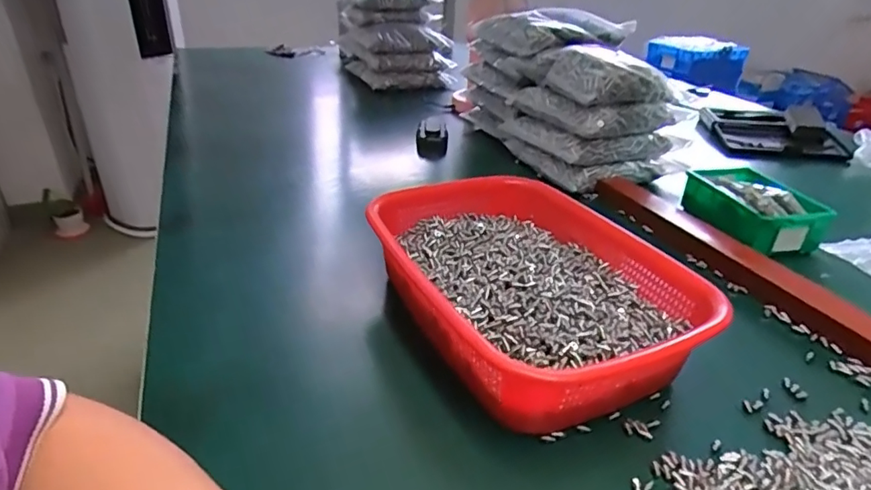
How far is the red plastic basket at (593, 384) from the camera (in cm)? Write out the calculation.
Endpoints: (408, 187), (628, 405)
True size: about 27.0 cm
Size in the image = sqrt((628 - 408)^2 + (405 - 187)^2) = 310 px
Focal length: about 520 px
Depth = focal length * true size / size in the image = 520 * 27.0 / 310 = 45.3 cm
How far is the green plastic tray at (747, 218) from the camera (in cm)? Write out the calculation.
Endpoints: (686, 173), (821, 240)
True size: about 18.3 cm
Size in the image = sqrt((821 - 686)^2 + (240 - 173)^2) = 151 px
Depth = focal length * true size / size in the image = 520 * 18.3 / 151 = 63.0 cm
